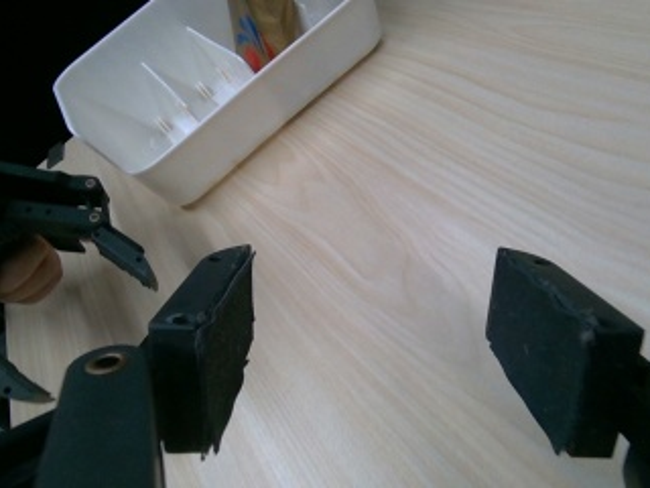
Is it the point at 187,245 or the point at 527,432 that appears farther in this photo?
the point at 187,245

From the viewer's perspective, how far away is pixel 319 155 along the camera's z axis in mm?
305

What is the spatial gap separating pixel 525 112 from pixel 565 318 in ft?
0.68

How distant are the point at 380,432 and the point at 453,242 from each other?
95 millimetres

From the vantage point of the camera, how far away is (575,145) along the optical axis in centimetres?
21.8

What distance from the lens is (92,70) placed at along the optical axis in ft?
1.19

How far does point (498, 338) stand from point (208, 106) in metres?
0.38

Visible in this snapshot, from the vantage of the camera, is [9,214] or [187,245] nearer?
[9,214]

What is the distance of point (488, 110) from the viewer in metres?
0.26

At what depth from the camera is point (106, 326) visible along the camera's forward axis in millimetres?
305

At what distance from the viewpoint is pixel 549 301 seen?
0.08m

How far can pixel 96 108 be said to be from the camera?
0.37 metres

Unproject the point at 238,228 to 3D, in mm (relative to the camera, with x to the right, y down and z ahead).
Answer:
(-58, -10, 299)

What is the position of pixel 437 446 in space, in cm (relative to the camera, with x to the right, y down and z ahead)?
(4.4, 7.9, 17.1)

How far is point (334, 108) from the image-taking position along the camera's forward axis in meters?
0.33

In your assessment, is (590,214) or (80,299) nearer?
(590,214)

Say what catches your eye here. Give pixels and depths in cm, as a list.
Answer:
- tray (305, 62): 31.1 cm

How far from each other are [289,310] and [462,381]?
0.10 meters
